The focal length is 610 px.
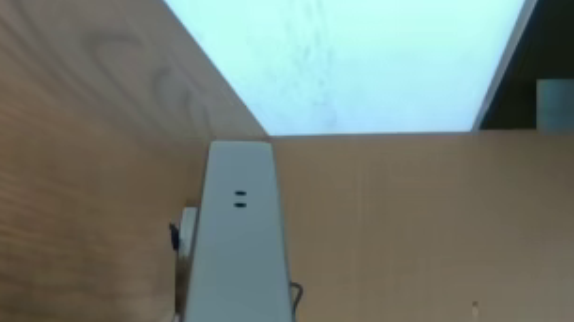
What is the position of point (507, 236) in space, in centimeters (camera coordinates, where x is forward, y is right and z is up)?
(103.8, 35.7, -12.5)

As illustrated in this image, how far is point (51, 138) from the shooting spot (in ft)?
1.380

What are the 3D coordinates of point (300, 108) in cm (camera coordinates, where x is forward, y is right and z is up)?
(100.2, 1.8, 8.3)

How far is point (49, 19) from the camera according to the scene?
0.420 m

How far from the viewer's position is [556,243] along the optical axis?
1.019 metres

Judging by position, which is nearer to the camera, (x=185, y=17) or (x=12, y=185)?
(x=12, y=185)

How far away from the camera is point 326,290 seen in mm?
1079

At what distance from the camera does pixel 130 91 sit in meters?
0.554

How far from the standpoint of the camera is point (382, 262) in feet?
3.513

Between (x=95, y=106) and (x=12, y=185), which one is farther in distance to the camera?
(x=95, y=106)

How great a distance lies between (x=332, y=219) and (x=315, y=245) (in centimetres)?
5.6

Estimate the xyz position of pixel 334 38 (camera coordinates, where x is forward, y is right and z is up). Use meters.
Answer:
(0.725, 0.051, 0.140)

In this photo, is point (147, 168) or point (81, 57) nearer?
point (81, 57)

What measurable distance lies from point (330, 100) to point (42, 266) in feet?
2.022

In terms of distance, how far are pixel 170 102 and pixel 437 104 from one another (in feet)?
1.539

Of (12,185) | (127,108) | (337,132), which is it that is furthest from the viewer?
(337,132)

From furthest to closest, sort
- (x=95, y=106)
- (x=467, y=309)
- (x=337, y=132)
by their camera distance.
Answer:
1. (x=337, y=132)
2. (x=467, y=309)
3. (x=95, y=106)

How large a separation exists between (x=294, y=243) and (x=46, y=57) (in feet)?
2.472

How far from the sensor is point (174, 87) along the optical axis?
66.8cm

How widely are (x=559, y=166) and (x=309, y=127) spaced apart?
41.4 centimetres

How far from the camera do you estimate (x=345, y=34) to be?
0.713m

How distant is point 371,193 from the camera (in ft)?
3.625

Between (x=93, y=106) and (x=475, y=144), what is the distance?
30.24 inches
